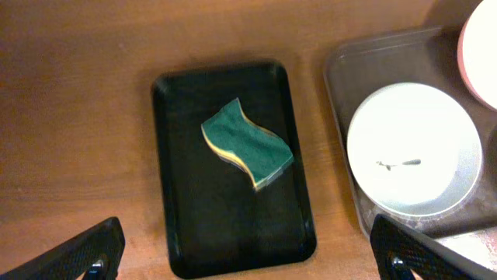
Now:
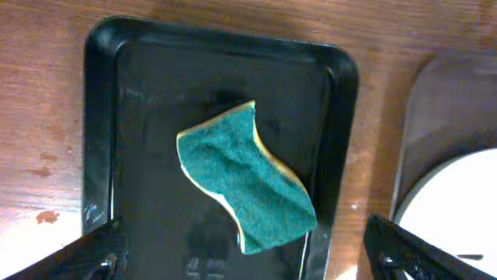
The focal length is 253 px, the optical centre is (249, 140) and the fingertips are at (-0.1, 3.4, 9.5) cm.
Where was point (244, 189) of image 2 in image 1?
[244, 144]
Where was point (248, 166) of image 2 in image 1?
[243, 130]
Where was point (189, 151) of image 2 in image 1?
[208, 129]
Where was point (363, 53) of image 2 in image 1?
[291, 61]
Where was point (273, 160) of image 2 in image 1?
[256, 125]
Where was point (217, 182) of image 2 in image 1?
[227, 143]
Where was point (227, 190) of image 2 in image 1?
[234, 147]
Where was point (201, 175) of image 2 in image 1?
[218, 140]
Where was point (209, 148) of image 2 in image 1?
[219, 126]
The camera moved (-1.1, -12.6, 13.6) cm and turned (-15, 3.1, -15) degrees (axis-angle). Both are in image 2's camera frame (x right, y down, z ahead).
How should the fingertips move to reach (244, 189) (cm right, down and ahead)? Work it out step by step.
Match in image 1: (244, 144)
Lens distortion: small
Corrected for the turn = (244, 144) rotated by (15, -3.1, 15) degrees = (238, 74)
Shift in y = 74 - 189 = -115 px
Pixels from centre = 74 - 140 = -66 px
Depth = (focal length * move down - pixels from centre * move ahead) / shift = (253 * (-12.6) - (-66) * 13.6) / (-115) = (-3187.8 - (-897.6)) / (-115) = -2290.2 / (-115) = 19.9 cm
Right of the camera = (x - centre x) * depth / focal length = (244 - 249) * 19.9 / 253 = -0.4 cm
Down from the camera = (y - centre y) * depth / focal length = (189 - 140) * 19.9 / 253 = 3.9 cm
Offset = (right, down, depth) - fingertips = (-0.4, 3.9, 19.9) - (-0.1, 3.4, 9.5) = (-0.3, 0.5, 10.4) cm
Between the fingers? no
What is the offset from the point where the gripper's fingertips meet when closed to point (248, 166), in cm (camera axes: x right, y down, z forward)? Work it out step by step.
Match in image 1: (243, 130)
Lens distortion: small
Corrected for the turn = (243, 130) rotated by (15, -3.1, 15) degrees = (241, 59)
Shift in y = 59 - 166 = -107 px
Pixels from centre = 59 - 140 = -81 px
Depth = (focal length * move down - pixels from centre * move ahead) / shift = (253 * (-12.6) - (-81) * 13.6) / (-107) = (-3187.8 - (-1101.6)) / (-107) = -2086.2 / (-107) = 19.5 cm
Right of the camera = (x - centre x) * depth / focal length = (248 - 249) * 19.5 / 253 = -0.1 cm
Down from the camera = (y - centre y) * depth / focal length = (166 - 140) * 19.5 / 253 = 2.0 cm
Offset = (right, down, depth) - fingertips = (-0.1, 2.0, 19.5) - (-0.1, 3.4, 9.5) = (0.0, -1.4, 10.0) cm
Between the fingers? no
